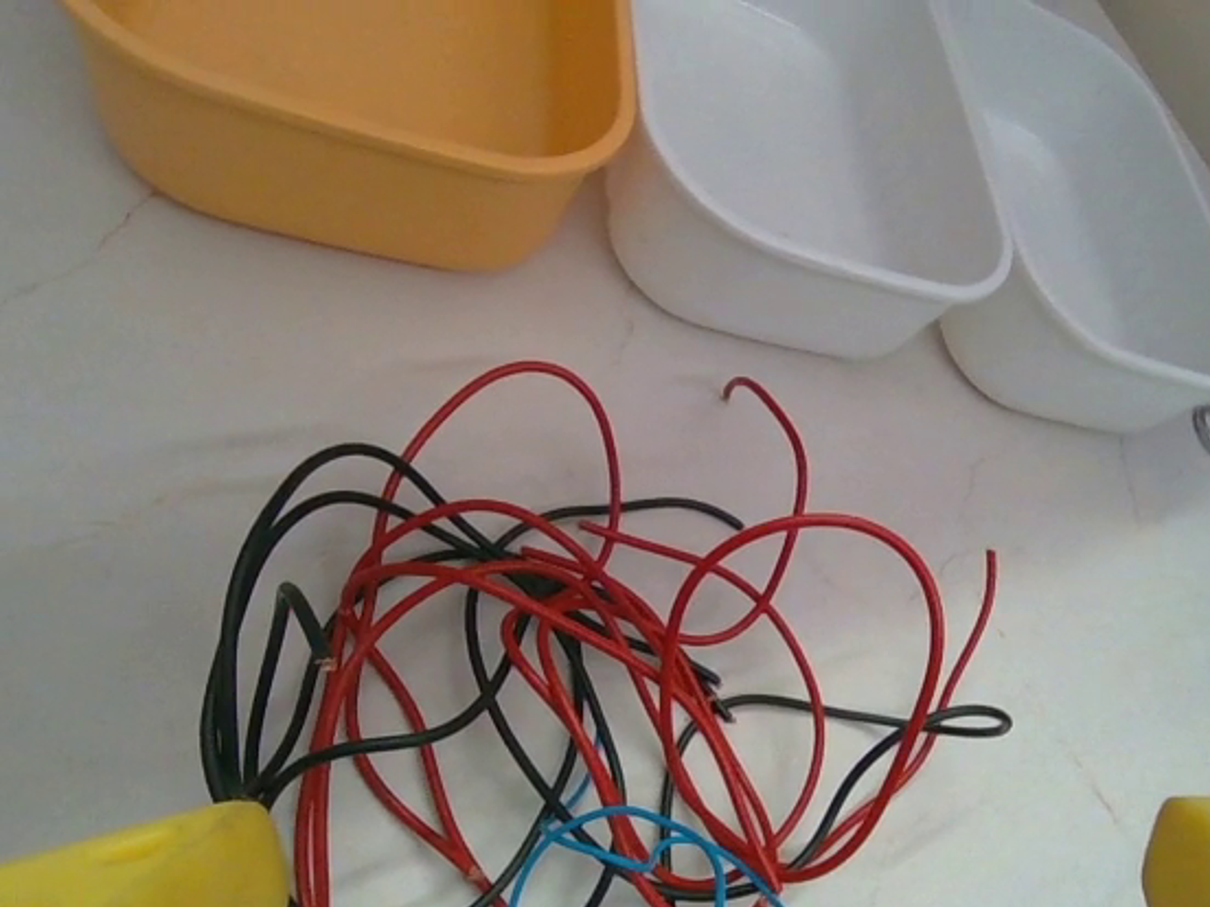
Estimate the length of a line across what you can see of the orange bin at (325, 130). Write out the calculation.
Physical size ≈ 14.8 cm
Opposite edges: (110, 134), (628, 134)
Size in the image = 628 - 110 = 518 px
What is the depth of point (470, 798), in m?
0.231
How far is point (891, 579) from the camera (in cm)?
33.0
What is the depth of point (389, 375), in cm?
27.2
